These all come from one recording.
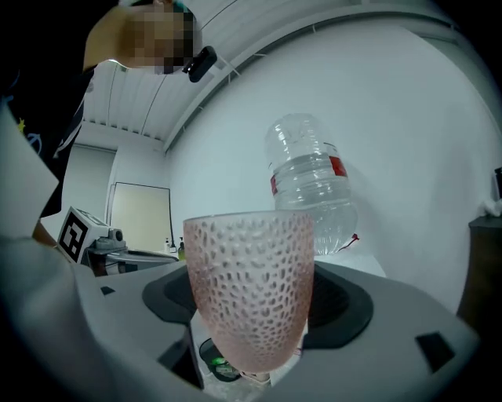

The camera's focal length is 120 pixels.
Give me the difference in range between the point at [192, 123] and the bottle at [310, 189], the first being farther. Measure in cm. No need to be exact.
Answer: 138 cm
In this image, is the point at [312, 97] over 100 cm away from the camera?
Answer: no
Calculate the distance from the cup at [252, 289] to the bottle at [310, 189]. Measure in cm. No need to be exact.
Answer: 28 cm
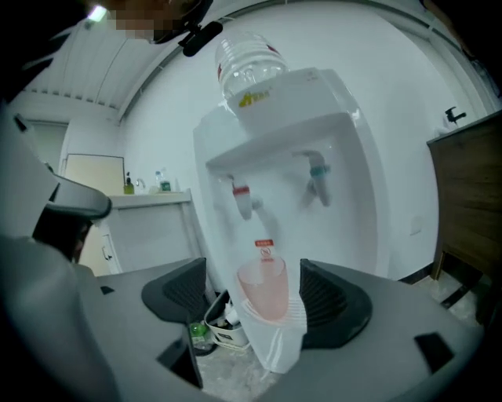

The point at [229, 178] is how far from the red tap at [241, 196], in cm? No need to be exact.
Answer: 7 cm
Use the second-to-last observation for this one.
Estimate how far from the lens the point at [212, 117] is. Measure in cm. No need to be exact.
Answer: 126 cm
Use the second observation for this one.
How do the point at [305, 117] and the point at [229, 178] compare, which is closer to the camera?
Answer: the point at [305, 117]
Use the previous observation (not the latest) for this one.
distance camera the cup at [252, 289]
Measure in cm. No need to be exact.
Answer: 5 cm
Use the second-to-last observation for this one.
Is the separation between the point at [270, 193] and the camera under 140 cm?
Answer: yes
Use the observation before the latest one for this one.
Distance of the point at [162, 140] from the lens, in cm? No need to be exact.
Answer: 205 cm
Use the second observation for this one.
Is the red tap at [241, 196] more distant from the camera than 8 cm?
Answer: yes
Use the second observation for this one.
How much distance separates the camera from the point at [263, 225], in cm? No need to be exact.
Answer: 21 cm
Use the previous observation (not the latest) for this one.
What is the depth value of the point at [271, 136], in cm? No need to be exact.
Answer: 38 cm
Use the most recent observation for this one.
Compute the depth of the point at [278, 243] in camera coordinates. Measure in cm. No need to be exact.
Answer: 20 cm
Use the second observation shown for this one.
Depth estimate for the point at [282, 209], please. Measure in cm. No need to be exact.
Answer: 19 cm
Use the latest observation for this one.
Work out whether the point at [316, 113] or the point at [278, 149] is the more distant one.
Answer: the point at [278, 149]
